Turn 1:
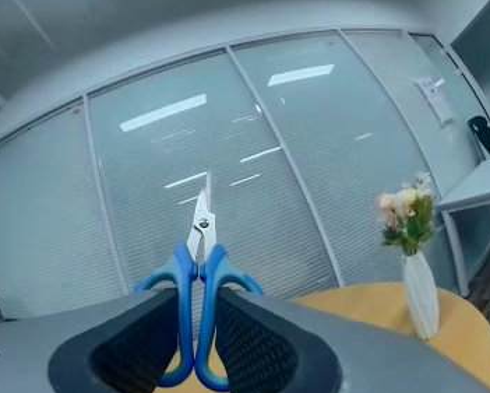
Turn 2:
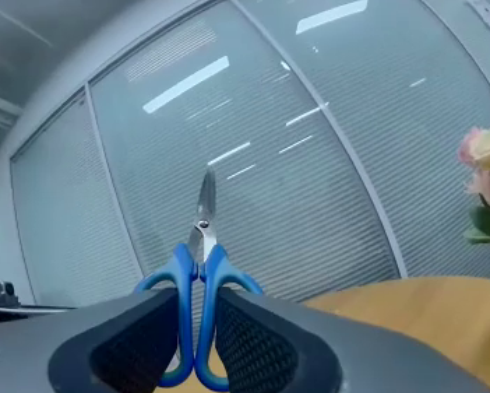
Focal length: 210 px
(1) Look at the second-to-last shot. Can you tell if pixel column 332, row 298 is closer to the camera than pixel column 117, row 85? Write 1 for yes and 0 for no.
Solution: 1
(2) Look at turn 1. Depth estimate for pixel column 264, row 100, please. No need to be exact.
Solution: The estimated depth of pixel column 264, row 100 from the camera is 51 in.
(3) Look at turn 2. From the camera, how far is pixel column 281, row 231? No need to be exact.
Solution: Pixel column 281, row 231 has a depth from the camera of 35 in.
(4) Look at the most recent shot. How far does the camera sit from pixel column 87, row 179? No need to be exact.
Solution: The depth at pixel column 87, row 179 is 40 in.
